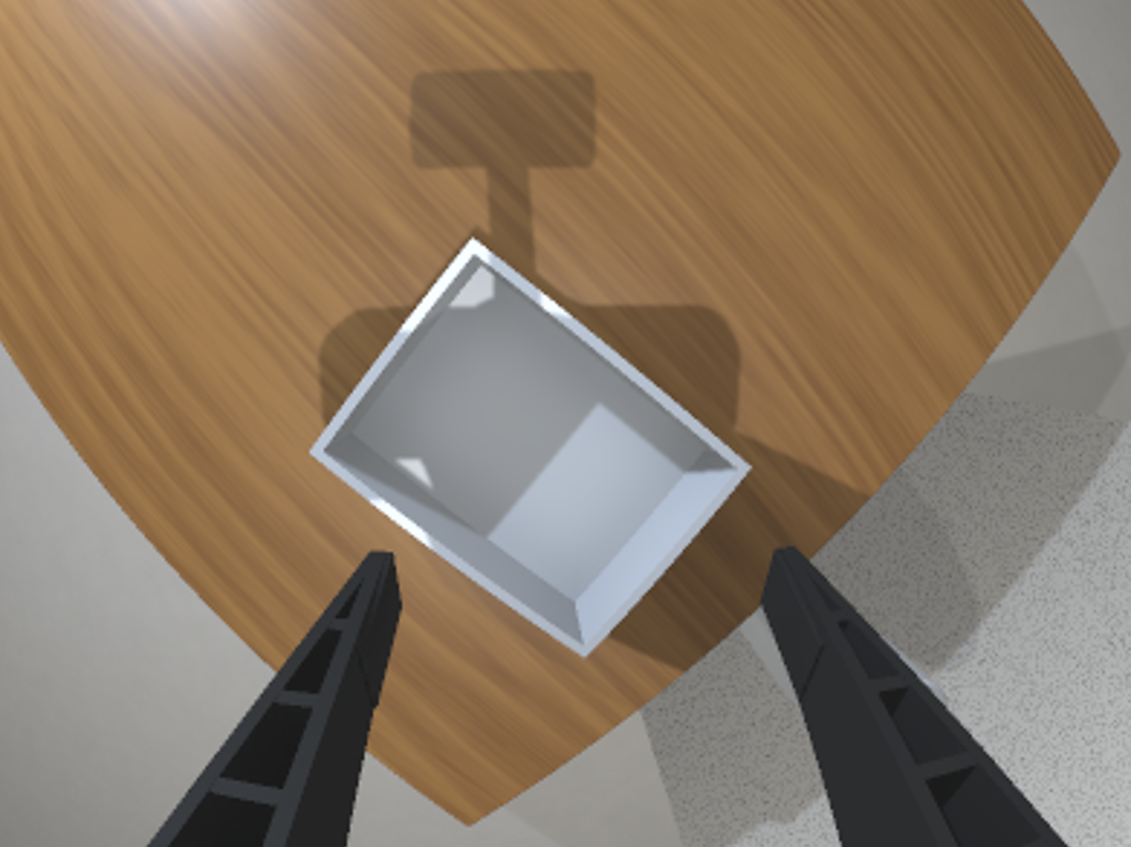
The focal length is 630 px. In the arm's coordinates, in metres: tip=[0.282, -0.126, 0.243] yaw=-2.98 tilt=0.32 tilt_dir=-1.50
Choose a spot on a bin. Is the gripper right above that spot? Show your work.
Bin: at (527, 452)
Going straight down, the gripper lands at: (543, 426)
Offset right in the picture ~ -0.007 m
Offset up in the picture ~ -0.014 m
Picture right, in the arm's axes = (cos(yaw), sin(yaw)) = (cos(-2.98), sin(-2.98)) = (-0.987, -0.161)
Picture up, in the arm's axes = (-sin(yaw), cos(yaw)) = (0.161, -0.987)
Move = offset right * picture right + offset up * picture up = -0.007 * (-0.987, -0.161) + (-0.014) * (0.161, -0.987) = (0.005, 0.015) m
New position = tip + move = (0.282, -0.126) + (0.005, 0.015) = (0.287, -0.111) m
Distance to move = sqrt(0.005**2 + 0.015**2) = 0.016 m
Lined up (within 0.02 m)? 0.016 < 0.02, so yes
